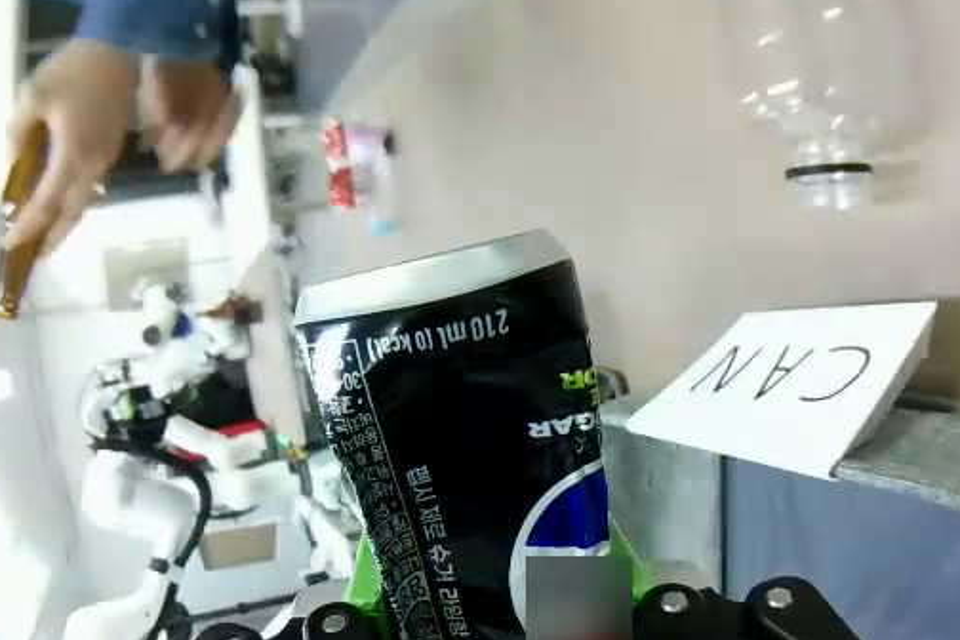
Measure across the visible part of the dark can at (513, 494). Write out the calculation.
True span ≈ 4.1 cm
Opposite edges: (366, 531), (603, 472)
Span in the image = √((603 - 366)² + (531 - 472)²) = 244 px
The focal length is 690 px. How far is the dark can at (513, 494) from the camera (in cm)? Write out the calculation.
Depth = focal length × true span / span in the image = 690 × 4.1 / 244 = 11.6 cm
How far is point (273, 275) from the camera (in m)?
2.02
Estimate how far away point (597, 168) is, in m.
0.49
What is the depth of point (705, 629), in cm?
10.3
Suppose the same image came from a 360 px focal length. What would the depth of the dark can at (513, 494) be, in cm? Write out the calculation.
Depth = focal length × true span / span in the image = 360 × 4.1 / 244 = 6.0 cm
